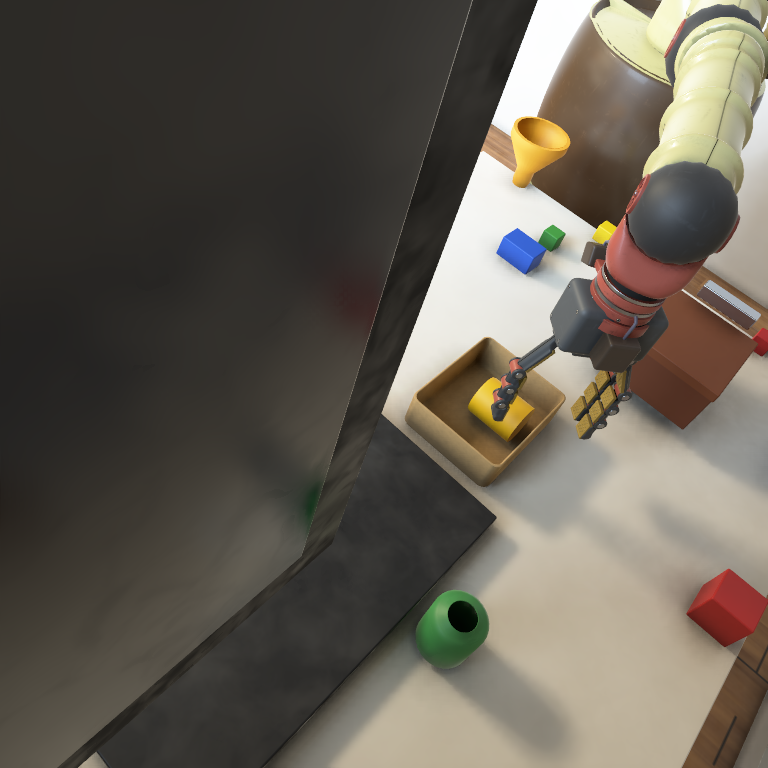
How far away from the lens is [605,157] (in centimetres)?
124.8

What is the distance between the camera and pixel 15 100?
0.084 metres

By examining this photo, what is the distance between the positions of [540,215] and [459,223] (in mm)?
163

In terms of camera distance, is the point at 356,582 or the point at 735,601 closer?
the point at 356,582

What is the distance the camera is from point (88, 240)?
0.351 feet

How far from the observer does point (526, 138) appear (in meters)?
1.171

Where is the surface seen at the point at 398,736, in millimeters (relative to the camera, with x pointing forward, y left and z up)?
(598, -13, -314)

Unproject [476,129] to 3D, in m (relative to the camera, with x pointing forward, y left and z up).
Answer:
(0.195, -0.027, 0.074)

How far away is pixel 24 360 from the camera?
0.114 m

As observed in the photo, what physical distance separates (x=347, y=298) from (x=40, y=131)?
110 millimetres

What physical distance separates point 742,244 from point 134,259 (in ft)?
8.715

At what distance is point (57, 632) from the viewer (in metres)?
0.194

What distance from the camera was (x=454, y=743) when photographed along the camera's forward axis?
1.983 feet

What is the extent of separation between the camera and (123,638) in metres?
0.239

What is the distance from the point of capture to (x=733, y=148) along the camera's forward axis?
0.569 metres

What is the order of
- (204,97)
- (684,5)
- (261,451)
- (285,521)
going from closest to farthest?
(204,97) → (261,451) → (285,521) → (684,5)

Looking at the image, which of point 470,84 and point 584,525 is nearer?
point 470,84

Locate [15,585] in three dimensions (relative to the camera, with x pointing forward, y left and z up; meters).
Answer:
(0.160, 0.088, -0.048)

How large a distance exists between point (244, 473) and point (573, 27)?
103.93 inches

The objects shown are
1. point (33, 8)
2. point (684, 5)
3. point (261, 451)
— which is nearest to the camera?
point (33, 8)

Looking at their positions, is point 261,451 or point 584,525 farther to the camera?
point 584,525

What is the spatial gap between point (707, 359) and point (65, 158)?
0.878m

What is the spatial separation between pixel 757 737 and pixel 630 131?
1.248m
